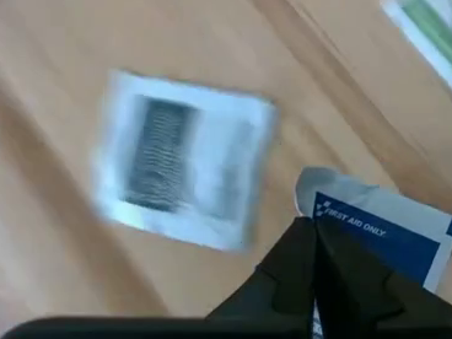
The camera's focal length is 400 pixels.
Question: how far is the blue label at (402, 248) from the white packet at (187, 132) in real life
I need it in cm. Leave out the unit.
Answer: 7.9

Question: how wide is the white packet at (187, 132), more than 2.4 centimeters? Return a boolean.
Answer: true

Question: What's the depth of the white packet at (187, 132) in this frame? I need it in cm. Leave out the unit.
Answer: 13.5

